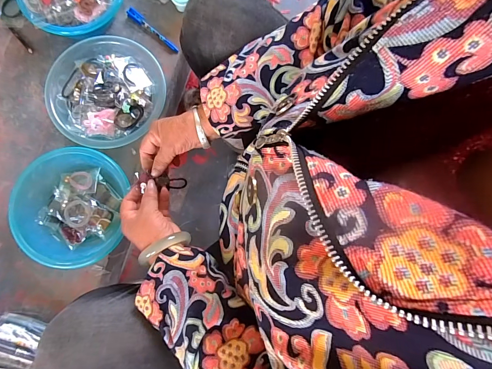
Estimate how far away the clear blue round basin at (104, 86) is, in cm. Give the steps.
Edges: (44, 92), (166, 92)
Real size across the view ≈ 26.5 cm
Apparent size = 166 − 44 = 122 px
Focal length ≈ 300 px
Distance = focal length × real size ÷ apparent size = 300 × 26.5 ÷ 122 = 65.2 cm
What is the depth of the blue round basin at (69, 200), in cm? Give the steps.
Edges: (70, 146), (70, 269)
Real size across the view ≈ 24.7 cm
Apparent size = 269 − 146 = 123 px
Distance = focal length × real size ÷ apparent size = 300 × 24.7 ÷ 123 = 60.2 cm
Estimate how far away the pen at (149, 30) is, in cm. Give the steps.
Edges: (126, 9), (177, 53)
Real size across the view ≈ 16.0 cm
Apparent size = √((177 − 126)² + (53 − 9)²) = 67 px
Distance = focal length × real size ÷ apparent size = 300 × 16.0 ÷ 67 = 71.6 cm
